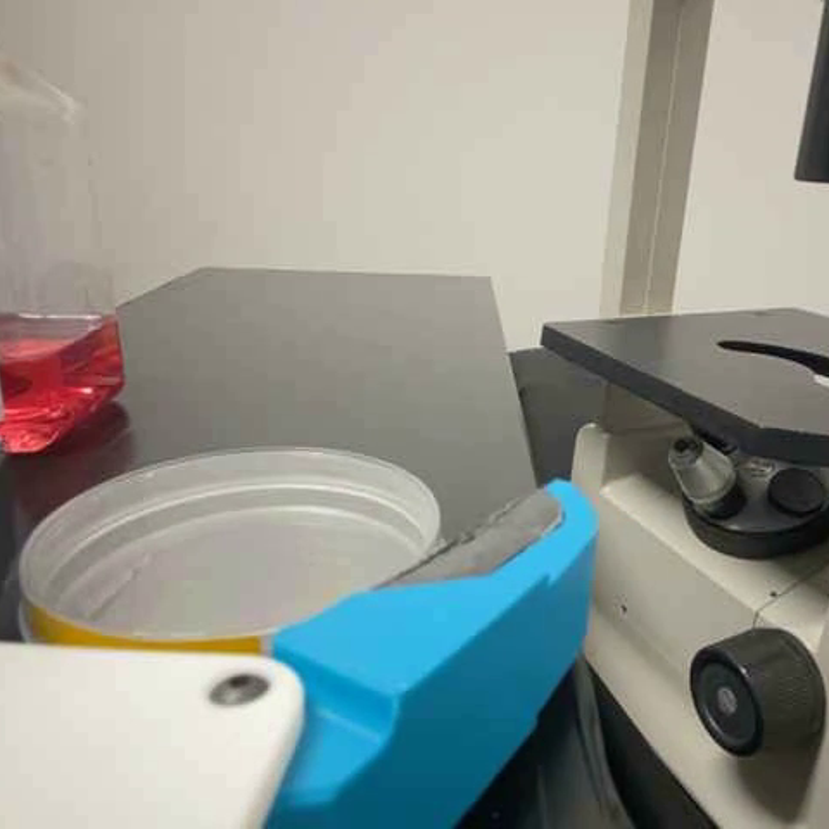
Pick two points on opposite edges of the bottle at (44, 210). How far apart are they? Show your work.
Physical size ≈ 12.9 cm
Edges: (44, 82), (44, 448)
Size in pixels = 448 - 82 = 366 px
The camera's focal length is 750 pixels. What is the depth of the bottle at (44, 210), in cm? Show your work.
Distance from the camera = focal length * physical size / size in pixels = 750 * 12.9 / 366 = 26.4 cm
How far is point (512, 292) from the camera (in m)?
1.06
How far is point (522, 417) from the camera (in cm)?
32.5
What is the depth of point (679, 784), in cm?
33.1
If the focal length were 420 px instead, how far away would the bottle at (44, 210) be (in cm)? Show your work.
Distance from the camera = focal length * physical size / size in pixels = 420 * 12.9 / 366 = 14.8 cm
